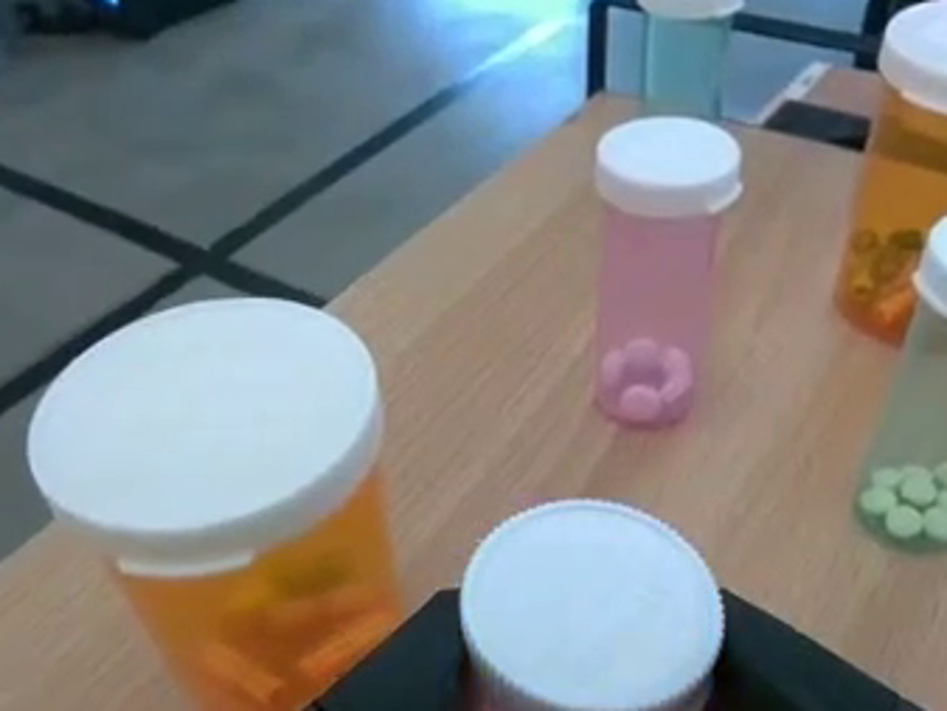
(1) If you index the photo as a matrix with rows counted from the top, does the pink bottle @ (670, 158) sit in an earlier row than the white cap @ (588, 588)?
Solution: Yes.
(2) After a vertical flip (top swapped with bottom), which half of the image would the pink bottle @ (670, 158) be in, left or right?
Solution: Right.
